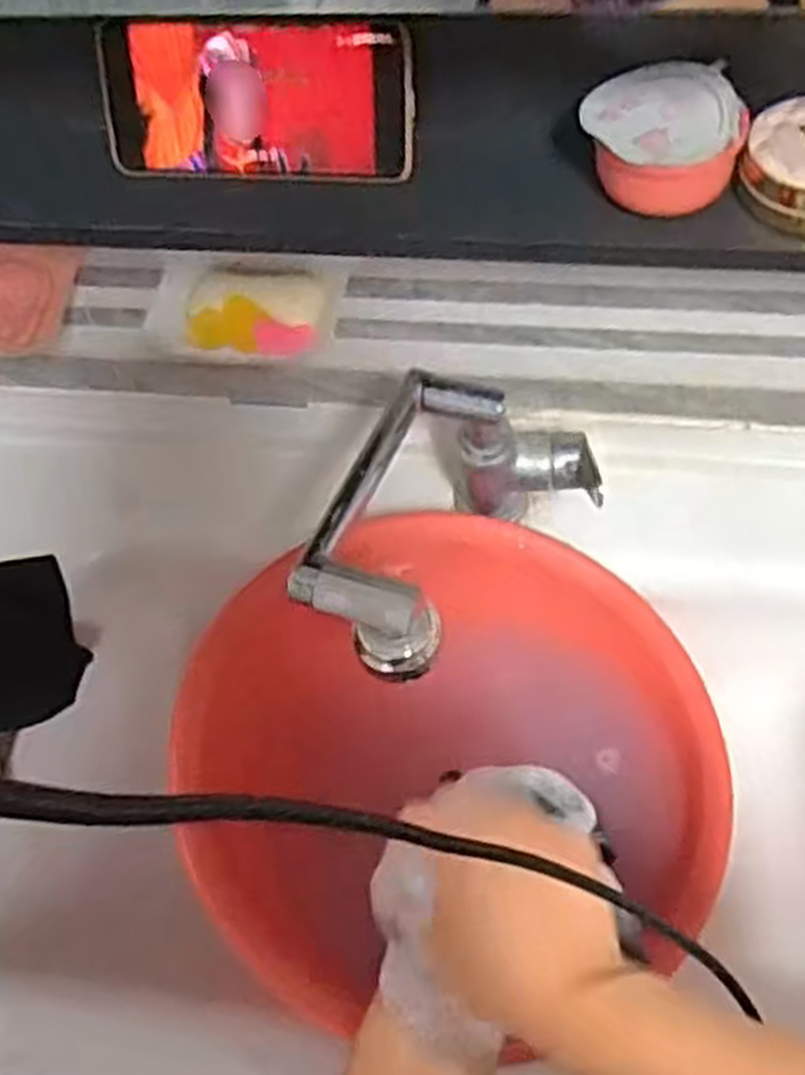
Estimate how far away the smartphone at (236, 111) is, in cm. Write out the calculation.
Edge pixels: (105, 101), (413, 101)
Real size across the line of sight ≈ 16.4 cm
Size in the image = 413 - 105 = 308 px
Focal length ≈ 1020 px
Depth = focal length * real size / size in the image = 1020 * 16.4 / 308 = 54.3 cm
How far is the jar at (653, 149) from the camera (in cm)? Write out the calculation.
Edge pixels: (579, 123), (750, 123)
Real size across the line of sight ≈ 8.6 cm
Size in the image = 750 - 579 = 171 px
Depth = focal length * real size / size in the image = 1020 * 8.6 / 171 = 51.3 cm
